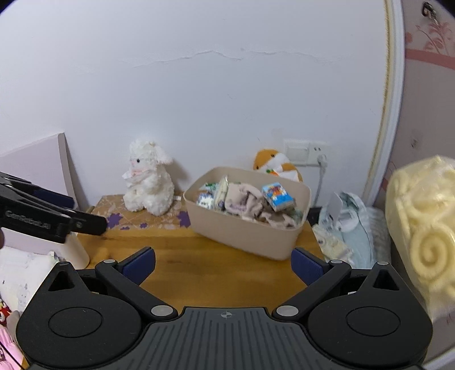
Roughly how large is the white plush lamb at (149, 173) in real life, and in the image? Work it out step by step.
Real span ~ 20.2 cm
Endpoints: (144, 209), (155, 143)
Span in the image = sqrt((155 - 144)**2 + (209 - 143)**2) = 67 px
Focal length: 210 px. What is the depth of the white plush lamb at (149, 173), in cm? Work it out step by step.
Depth = focal length * real span / span in the image = 210 * 20.2 / 67 = 63.3 cm
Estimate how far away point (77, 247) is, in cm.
43.5
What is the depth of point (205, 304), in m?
0.40
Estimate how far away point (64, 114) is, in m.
0.56
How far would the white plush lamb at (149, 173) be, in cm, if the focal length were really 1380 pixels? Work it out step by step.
Depth = focal length * real span / span in the image = 1380 * 20.2 / 67 = 416.1 cm
